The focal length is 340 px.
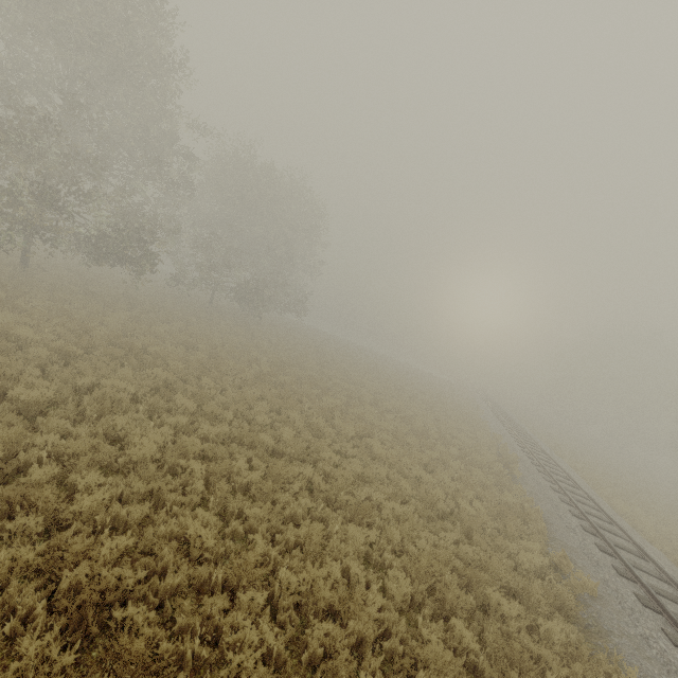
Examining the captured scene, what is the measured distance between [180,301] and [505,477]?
28.9 m

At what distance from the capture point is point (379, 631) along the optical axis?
5.57 meters

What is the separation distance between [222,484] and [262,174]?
28127mm

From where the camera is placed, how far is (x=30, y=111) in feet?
46.7

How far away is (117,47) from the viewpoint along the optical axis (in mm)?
17188

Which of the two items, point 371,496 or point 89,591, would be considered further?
point 371,496

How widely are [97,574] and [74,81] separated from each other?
22545mm

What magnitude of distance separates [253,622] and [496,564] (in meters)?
5.99

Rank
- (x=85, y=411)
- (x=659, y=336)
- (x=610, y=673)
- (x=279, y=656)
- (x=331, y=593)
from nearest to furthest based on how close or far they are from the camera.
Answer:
1. (x=279, y=656)
2. (x=331, y=593)
3. (x=610, y=673)
4. (x=85, y=411)
5. (x=659, y=336)

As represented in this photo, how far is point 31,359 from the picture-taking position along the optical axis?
391 inches

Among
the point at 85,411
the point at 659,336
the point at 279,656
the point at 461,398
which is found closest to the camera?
the point at 279,656

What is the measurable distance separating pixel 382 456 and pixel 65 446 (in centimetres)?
926

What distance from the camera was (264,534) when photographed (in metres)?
6.81

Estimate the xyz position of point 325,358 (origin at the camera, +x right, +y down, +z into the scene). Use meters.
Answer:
(-1.19, 1.77, 30.56)

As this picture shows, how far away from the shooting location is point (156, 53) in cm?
1750

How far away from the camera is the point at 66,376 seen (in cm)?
964

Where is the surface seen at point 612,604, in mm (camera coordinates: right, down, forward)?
(6898, 6684, 8539)

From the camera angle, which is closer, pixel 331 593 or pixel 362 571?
pixel 331 593

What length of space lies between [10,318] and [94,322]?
11.8 ft

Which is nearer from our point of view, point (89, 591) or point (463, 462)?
point (89, 591)

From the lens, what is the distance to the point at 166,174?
21.8m
